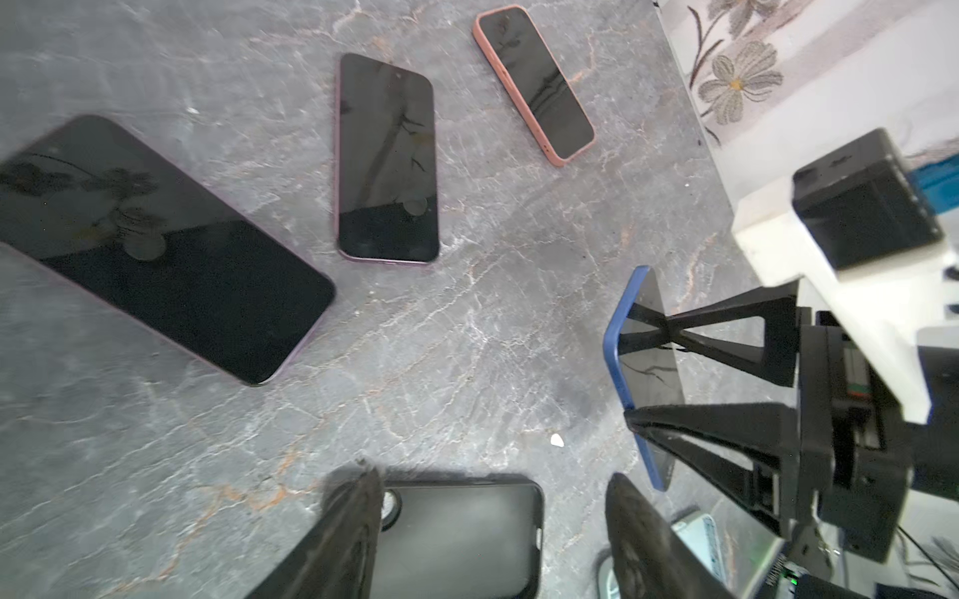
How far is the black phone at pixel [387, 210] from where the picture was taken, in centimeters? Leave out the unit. 23
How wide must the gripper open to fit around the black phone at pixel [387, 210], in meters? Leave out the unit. 0.07
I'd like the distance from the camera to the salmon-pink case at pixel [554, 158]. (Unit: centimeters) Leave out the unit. 33
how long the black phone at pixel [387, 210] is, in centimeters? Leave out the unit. 15
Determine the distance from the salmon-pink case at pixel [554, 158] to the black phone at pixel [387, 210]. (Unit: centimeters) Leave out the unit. 18
